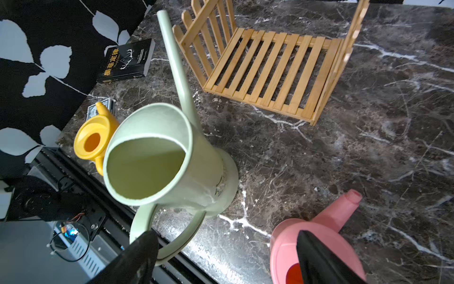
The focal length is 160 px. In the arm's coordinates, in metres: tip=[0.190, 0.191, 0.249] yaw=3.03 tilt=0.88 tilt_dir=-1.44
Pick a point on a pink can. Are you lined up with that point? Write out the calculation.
Pink can: at (334, 242)
Spot straight below the gripper: (260, 222)
Gap right in the picture ~ 0.090 m
Gap up in the picture ~ -0.014 m
Picture right, in the arm's axes = (cos(yaw), sin(yaw)) = (cos(3.03), sin(3.03)) = (-0.994, 0.111)
Picture up, in the arm's axes = (-sin(yaw), cos(yaw)) = (-0.111, -0.994)
Move = gap right * picture right + gap up * picture up = 0.090 * (-0.994, 0.111) + (-0.014) * (-0.111, -0.994) = (-0.088, 0.024) m
Target = tip + move = (0.190, 0.191) + (-0.088, 0.024) = (0.102, 0.215) m
Distance to move = sqrt((-0.088)**2 + 0.024**2) = 0.091 m
Lined up (within 0.02 m)? 0.091 >= 0.02, so no
